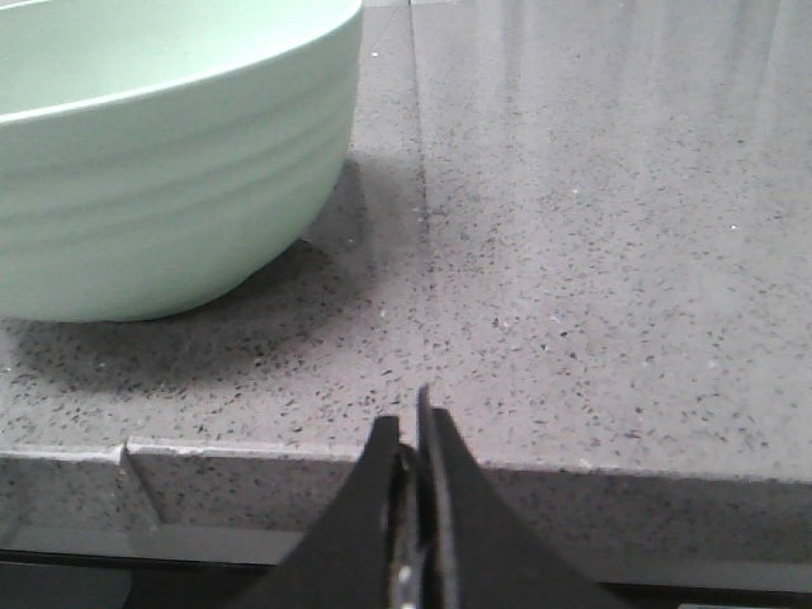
In the left-right direction, the bowl at x=154, y=166 is displaced from the claw by 0.07m to the left.
The approach depth from the fingertips to the bowl at x=154, y=166 is about 0.07m.
